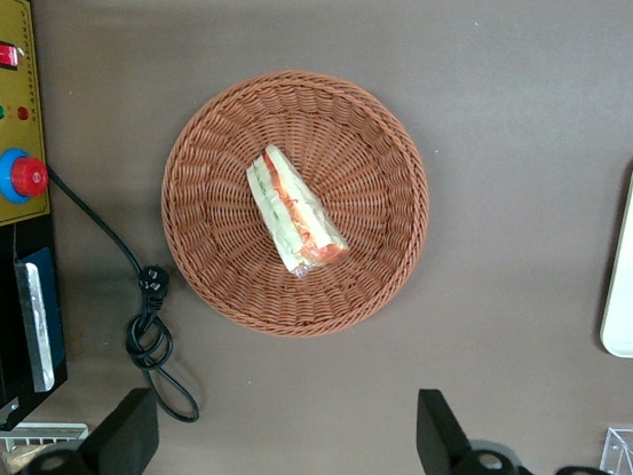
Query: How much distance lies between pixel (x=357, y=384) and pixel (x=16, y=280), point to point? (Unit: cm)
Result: 42.3 cm
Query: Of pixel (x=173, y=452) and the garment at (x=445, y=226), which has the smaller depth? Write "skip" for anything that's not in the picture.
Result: skip
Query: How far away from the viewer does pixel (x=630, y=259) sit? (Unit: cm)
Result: 53.7 cm
